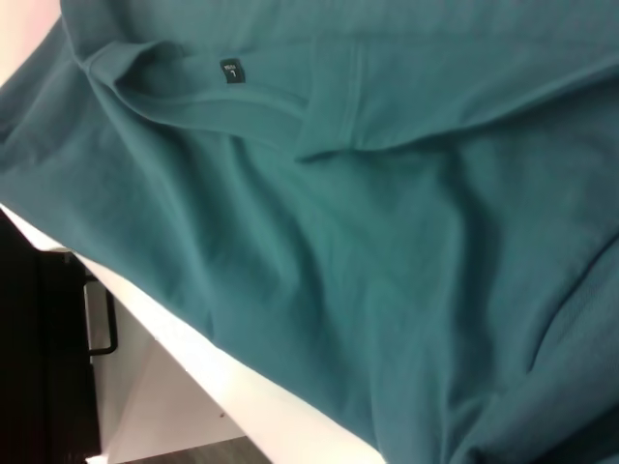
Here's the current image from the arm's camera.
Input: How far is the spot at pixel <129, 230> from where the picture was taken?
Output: About 38.3cm.
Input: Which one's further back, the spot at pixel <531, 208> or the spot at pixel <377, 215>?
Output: The spot at pixel <377, 215>.
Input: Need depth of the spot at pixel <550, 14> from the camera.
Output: About 24.2cm.
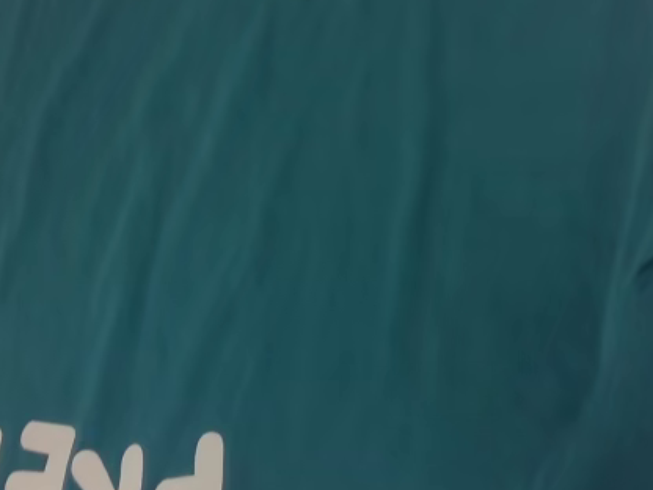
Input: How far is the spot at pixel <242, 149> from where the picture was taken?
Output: About 39.2cm.
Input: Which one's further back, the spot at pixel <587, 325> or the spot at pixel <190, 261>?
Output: The spot at pixel <190, 261>.
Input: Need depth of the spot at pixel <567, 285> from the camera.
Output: About 30.0cm.
